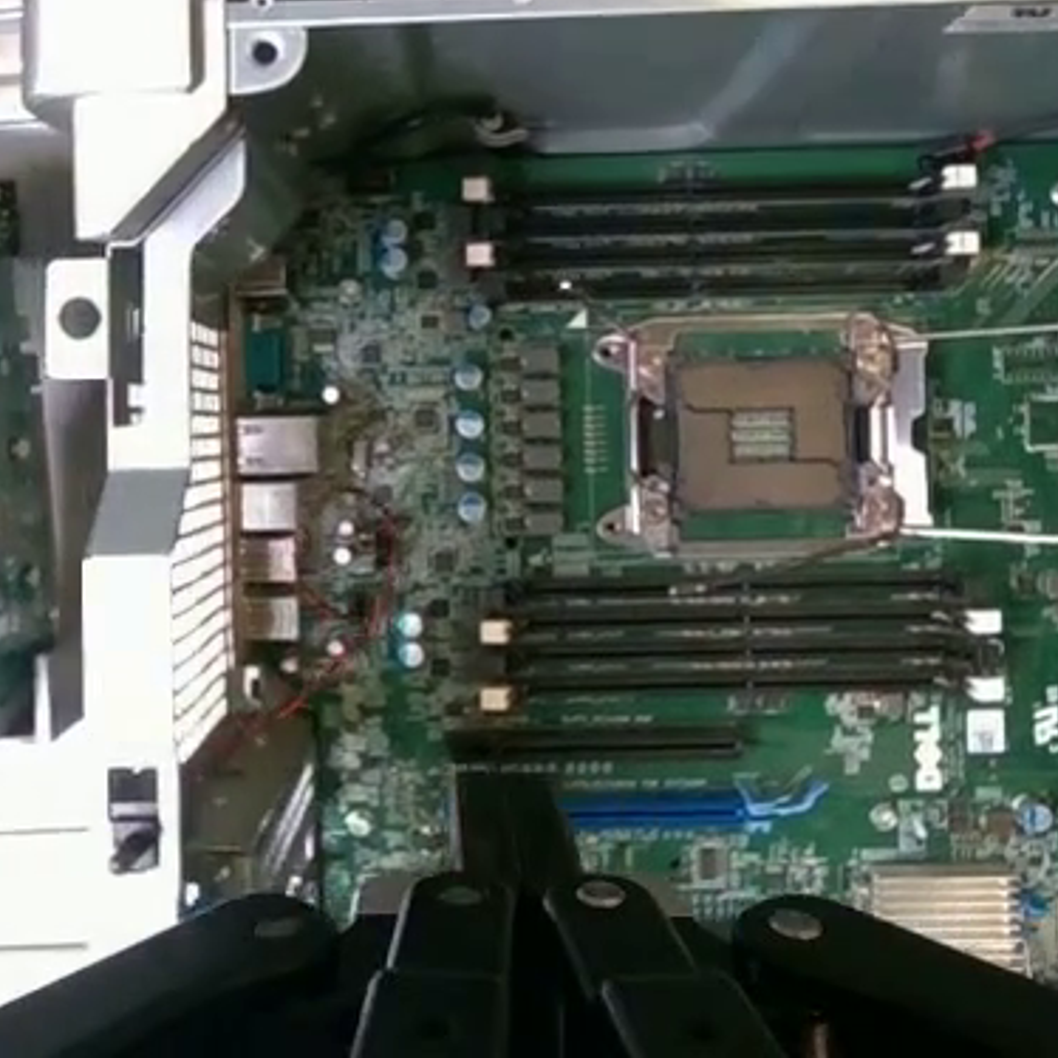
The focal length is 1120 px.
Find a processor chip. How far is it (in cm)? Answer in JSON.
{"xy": [765, 428], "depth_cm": 35.3}
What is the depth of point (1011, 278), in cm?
35.3
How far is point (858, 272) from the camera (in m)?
0.353
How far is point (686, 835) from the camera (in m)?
0.352
